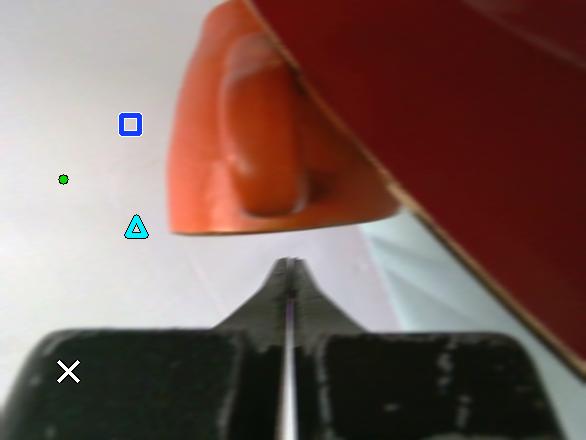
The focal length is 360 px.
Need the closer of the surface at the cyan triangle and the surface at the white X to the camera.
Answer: That would be the surface at the white X.
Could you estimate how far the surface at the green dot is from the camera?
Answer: Close to 0.16 meters.
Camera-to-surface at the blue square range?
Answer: 0.16 meters.
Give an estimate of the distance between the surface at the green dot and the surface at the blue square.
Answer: Roughly 0.04 meters in a straight line.
